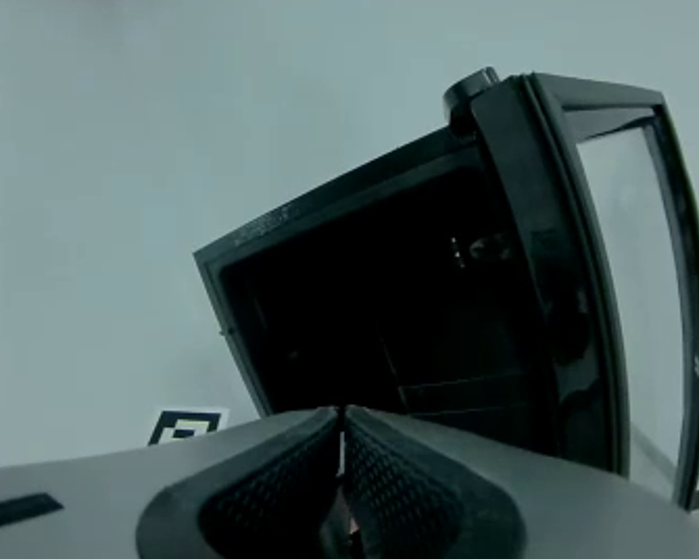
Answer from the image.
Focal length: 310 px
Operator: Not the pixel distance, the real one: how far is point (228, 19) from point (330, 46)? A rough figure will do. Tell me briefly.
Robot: Straight line: 384 mm.
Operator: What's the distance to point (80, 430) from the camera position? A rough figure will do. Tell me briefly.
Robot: Approximately 696 mm.
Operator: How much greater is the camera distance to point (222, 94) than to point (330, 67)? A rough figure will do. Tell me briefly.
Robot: About 150 mm further away.
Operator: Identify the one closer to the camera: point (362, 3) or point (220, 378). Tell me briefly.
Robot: The closer one is point (362, 3).
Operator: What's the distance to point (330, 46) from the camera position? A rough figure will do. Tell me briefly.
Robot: Estimated at 609 mm.
